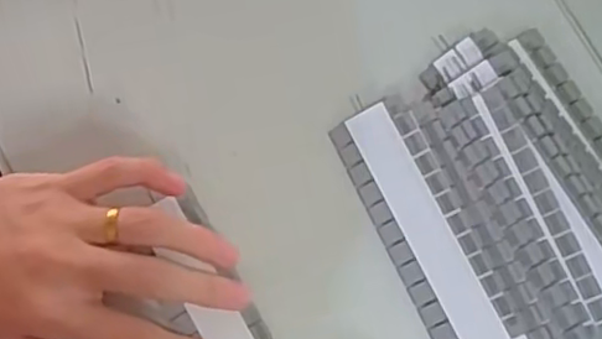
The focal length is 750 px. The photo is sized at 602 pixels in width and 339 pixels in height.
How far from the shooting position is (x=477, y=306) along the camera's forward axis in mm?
343

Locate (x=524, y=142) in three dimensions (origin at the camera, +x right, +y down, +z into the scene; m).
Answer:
(0.102, -0.012, 0.342)

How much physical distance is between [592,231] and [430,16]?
0.131 m

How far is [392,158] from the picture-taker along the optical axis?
35.5 cm

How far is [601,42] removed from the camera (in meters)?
0.371

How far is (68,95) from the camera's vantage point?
1.232ft

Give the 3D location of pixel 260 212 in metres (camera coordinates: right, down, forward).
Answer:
(-0.020, 0.021, 0.366)

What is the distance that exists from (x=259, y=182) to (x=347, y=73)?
0.230 ft

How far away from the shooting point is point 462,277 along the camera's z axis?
1.132 feet

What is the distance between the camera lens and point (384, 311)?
1.149ft

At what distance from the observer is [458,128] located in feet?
1.150

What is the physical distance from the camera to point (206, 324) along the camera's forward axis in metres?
0.348

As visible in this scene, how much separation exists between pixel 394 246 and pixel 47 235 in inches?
6.17

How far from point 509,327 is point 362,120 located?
118 mm

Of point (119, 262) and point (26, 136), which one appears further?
point (26, 136)

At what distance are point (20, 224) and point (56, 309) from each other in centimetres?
4.1

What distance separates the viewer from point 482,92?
34.8cm

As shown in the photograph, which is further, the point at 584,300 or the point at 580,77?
the point at 580,77

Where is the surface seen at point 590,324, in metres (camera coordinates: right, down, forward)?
(0.130, 0.070, 0.332)

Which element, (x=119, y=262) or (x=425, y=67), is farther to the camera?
(x=425, y=67)

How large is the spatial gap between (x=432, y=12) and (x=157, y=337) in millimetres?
207
